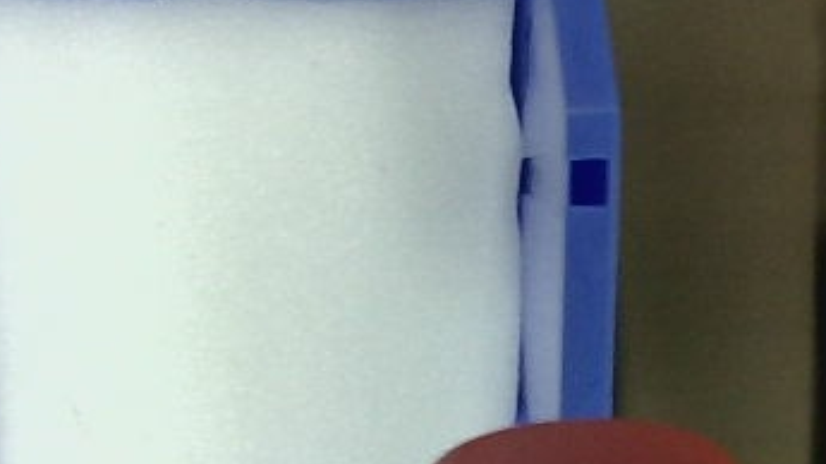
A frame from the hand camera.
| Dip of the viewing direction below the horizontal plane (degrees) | 85 |
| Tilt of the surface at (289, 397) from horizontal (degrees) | 1 |
